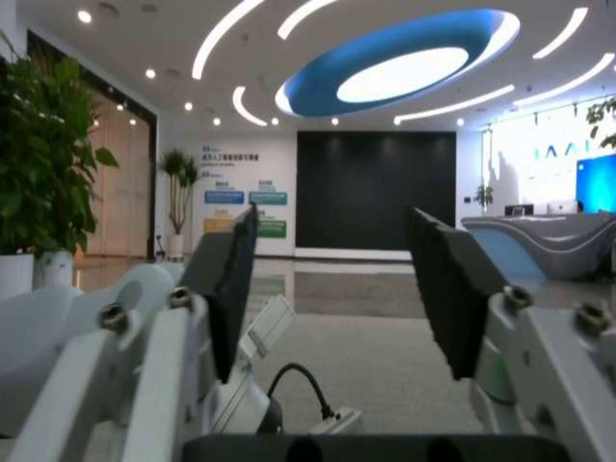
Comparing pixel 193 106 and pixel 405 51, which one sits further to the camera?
pixel 193 106

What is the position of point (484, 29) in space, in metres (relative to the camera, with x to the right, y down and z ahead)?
(2.350, -2.026, 4.079)

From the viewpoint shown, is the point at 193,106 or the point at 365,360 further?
the point at 193,106

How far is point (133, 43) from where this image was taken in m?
4.62

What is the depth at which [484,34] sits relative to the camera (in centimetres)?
417.5

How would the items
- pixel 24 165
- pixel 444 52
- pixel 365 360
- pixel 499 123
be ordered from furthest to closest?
pixel 499 123 > pixel 444 52 > pixel 24 165 > pixel 365 360

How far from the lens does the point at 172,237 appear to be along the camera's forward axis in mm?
7128

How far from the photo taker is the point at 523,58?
15.060ft

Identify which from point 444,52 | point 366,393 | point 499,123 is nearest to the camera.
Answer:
point 366,393

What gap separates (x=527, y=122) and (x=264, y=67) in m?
4.94

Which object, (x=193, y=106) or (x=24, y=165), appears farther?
(x=193, y=106)

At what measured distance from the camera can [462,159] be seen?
6266mm

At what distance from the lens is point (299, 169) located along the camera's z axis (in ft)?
22.39

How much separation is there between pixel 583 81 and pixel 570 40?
1250mm

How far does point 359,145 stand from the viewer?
6616 millimetres

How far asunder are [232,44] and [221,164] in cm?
268.4

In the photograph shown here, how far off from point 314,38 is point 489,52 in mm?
2585

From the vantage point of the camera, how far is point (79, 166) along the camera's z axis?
10.197 ft

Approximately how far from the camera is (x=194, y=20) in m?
4.13

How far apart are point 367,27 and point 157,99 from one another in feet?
14.58

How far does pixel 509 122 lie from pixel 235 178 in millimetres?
5663

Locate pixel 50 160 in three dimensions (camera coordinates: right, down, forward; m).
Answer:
(-2.238, -0.469, 2.668)

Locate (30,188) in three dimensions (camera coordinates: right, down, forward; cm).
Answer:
(-223.2, -26.4, 247.2)
